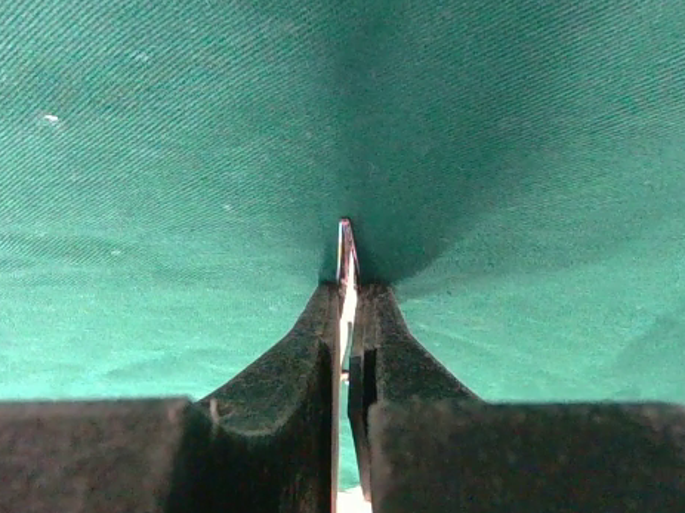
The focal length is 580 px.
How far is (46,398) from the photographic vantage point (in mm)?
257

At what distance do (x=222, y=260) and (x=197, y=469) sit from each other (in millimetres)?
105

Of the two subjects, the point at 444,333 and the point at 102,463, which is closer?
the point at 102,463

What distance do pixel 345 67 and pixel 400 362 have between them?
4.6 cm

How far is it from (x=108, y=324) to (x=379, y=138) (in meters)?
0.12

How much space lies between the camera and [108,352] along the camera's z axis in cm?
19.7

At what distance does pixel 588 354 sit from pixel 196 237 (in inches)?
4.53

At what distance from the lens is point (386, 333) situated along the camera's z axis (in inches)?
4.16

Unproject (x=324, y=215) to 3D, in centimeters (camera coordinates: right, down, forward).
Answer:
(-0.3, -0.8, 11.5)

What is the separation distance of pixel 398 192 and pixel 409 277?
33mm

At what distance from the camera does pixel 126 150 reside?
0.10m

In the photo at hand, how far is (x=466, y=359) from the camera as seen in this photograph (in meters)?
0.18

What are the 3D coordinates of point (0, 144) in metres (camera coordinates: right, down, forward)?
(-0.059, -0.020, 0.104)

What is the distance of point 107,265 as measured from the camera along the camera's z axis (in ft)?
0.47

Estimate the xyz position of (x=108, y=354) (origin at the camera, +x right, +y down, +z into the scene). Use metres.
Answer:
(-0.077, 0.032, 0.199)

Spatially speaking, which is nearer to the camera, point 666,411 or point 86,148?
point 666,411

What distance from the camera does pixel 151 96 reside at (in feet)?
0.30

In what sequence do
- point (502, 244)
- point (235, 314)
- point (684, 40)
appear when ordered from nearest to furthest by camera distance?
1. point (684, 40)
2. point (502, 244)
3. point (235, 314)

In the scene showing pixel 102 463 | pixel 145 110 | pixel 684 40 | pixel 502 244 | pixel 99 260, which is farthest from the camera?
pixel 99 260

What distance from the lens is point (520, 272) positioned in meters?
0.13

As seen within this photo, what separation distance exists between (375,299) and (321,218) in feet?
0.08

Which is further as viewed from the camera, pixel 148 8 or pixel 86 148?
pixel 86 148

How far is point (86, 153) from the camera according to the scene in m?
0.10
